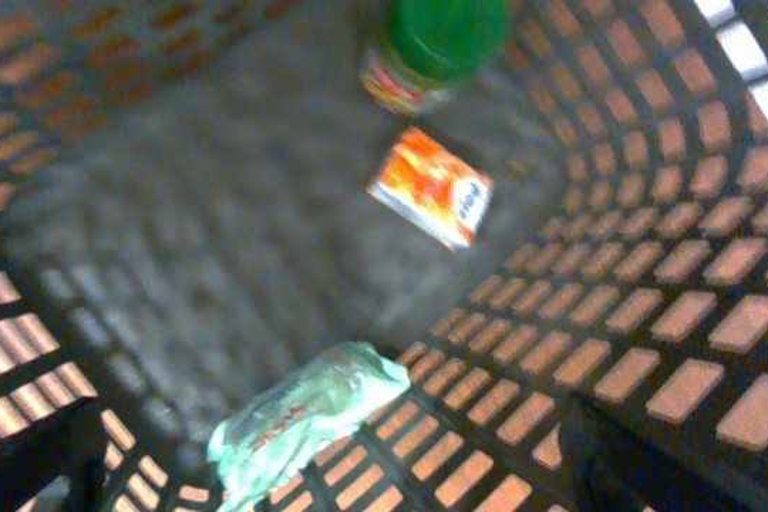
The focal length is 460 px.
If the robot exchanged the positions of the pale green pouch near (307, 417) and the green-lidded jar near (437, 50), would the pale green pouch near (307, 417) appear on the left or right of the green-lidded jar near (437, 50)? right
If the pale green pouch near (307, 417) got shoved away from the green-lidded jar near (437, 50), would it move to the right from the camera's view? no
